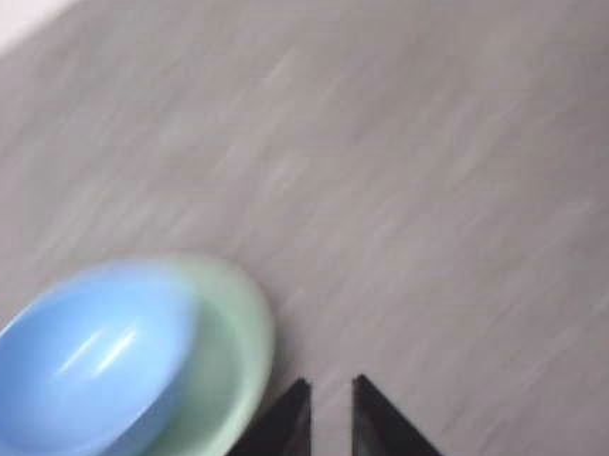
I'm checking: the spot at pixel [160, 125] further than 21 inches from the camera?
yes
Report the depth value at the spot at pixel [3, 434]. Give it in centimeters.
37.8 centimeters
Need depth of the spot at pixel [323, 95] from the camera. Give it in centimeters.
63.8 centimeters
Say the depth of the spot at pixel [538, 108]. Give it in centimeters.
55.1 centimeters
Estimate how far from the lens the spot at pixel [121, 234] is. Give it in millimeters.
552 millimeters
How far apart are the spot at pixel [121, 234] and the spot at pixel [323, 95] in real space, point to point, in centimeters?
23.9 centimeters
